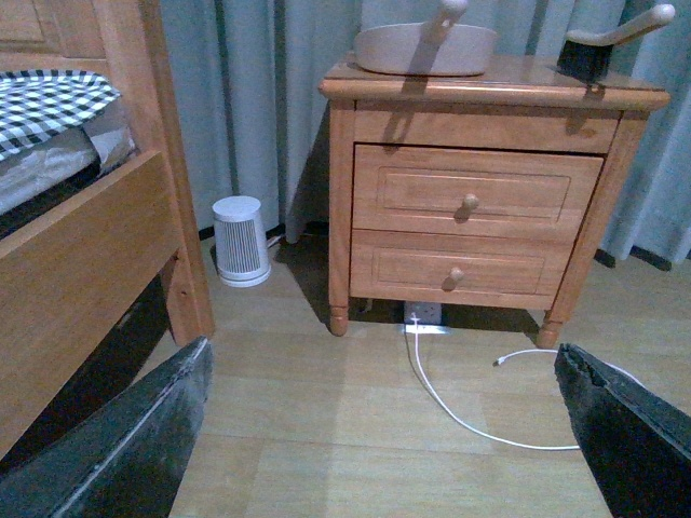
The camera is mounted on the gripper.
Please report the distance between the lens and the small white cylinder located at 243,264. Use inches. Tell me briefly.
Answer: About 37.2 inches from the camera.
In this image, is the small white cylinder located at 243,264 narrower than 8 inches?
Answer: Yes
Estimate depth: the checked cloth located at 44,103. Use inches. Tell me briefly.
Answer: 19.4 inches.
